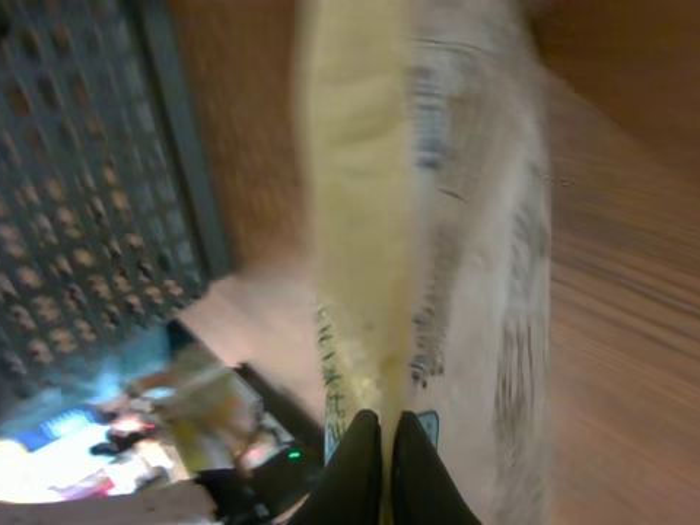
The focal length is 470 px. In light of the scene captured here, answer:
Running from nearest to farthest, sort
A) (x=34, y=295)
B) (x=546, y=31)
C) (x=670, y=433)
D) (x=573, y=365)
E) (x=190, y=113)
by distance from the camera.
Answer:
(x=546, y=31), (x=670, y=433), (x=573, y=365), (x=34, y=295), (x=190, y=113)

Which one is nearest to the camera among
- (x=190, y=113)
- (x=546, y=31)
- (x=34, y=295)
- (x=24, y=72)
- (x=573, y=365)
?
(x=546, y=31)

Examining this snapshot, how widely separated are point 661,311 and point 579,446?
0.10m

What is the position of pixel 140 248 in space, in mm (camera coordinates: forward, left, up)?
(493, 210, 14)

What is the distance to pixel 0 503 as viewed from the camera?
1.195 ft

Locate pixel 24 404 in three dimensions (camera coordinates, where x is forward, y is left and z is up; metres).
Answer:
(0.457, 0.300, -0.131)

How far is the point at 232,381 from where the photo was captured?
25.64 inches

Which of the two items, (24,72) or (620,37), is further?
(24,72)

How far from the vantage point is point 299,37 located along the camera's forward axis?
0.32m

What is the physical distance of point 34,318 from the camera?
0.45 m

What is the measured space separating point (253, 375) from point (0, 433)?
27.8 centimetres

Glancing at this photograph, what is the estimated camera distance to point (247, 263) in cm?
52.9

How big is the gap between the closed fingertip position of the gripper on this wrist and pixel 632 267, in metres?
0.16

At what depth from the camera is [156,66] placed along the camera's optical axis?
1.497 feet

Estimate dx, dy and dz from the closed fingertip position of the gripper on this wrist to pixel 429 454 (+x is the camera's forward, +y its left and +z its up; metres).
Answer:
(-0.022, -0.006, 0.005)

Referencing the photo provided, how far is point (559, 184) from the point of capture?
20.8cm

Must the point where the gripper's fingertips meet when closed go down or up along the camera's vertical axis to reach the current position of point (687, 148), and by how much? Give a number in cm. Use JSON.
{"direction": "up", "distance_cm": 7.6}

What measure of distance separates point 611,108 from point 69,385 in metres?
0.52

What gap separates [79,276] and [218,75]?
8.96 inches

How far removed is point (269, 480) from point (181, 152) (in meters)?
0.37

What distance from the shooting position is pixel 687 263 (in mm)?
177

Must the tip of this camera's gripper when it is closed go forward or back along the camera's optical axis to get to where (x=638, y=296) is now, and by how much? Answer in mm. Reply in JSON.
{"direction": "forward", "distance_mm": 103}

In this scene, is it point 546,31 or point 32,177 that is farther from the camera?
point 32,177

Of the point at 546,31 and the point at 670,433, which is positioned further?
the point at 670,433

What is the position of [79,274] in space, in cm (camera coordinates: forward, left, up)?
(45.9, 25.2, -1.2)

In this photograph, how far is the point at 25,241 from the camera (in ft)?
1.39

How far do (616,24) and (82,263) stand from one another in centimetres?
46.2
